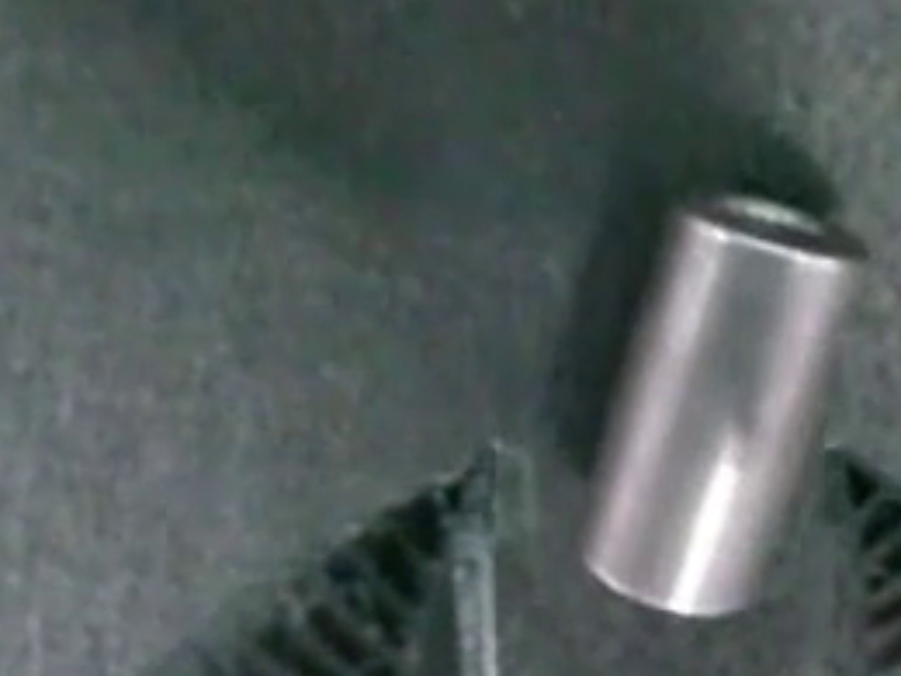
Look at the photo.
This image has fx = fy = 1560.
What is the maximum extent of the grey metal sleeve, in mm?
Answer: 38 mm
For a 30 mm opening, is the grey metal sleeve narrow enough? Yes or no?
Answer: yes
What is the depth value of the grey metal sleeve, in mm?
Answer: 134 mm
